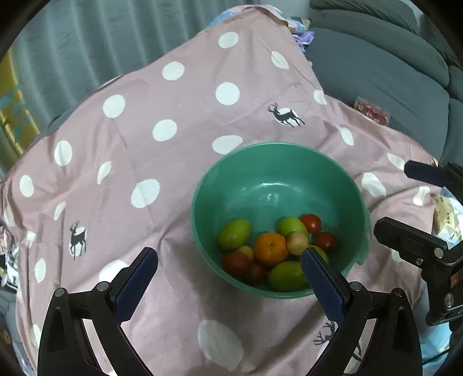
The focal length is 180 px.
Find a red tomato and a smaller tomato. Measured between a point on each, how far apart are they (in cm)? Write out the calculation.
Red tomato: at (311, 221), depth ≈ 22.1 cm
Smaller tomato: at (235, 263), depth ≈ 18.7 cm
Gap across the image ≈ 11.1 cm
Depth gap = 22.1 − 18.7 = 3.4 cm
Total distance = √(gap across the image² + depth gap²) = √(11.1² + 3.4²) = 11.6 cm
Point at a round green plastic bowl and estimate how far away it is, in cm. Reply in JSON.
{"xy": [261, 183], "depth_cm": 27.8}
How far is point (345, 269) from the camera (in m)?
0.130
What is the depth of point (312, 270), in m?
0.090
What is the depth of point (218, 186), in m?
0.242
